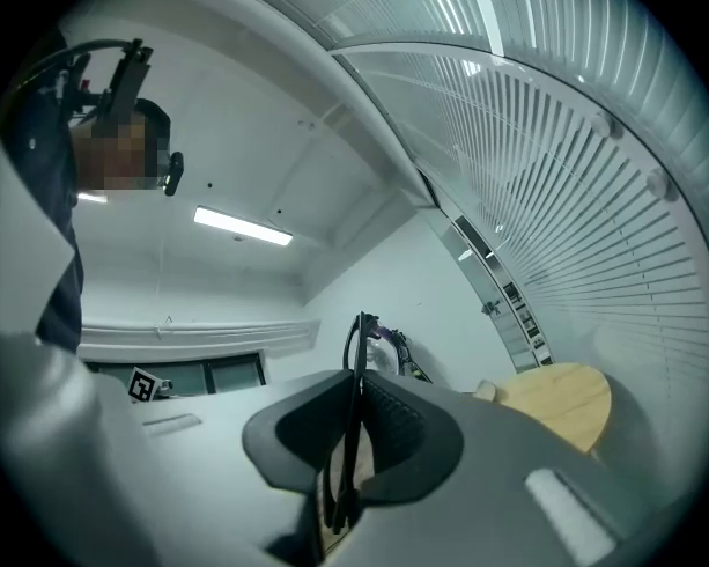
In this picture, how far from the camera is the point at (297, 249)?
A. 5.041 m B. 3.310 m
B.
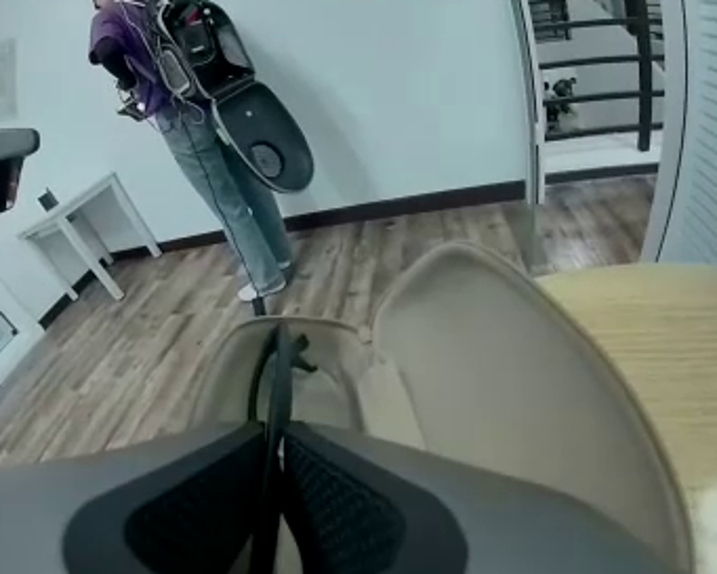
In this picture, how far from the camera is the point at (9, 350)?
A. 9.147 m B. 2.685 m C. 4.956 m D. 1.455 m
D.
